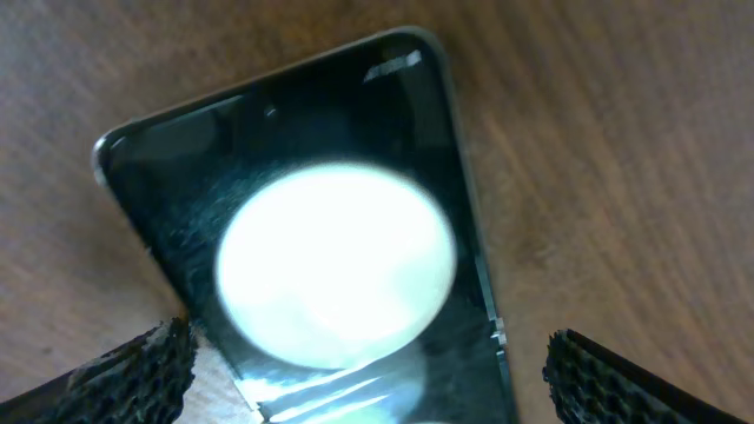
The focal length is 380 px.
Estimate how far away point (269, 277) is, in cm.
9.8
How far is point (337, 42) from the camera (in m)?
0.09
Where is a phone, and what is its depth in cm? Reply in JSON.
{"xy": [355, 106], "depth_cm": 9.0}
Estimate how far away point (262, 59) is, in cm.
8.6
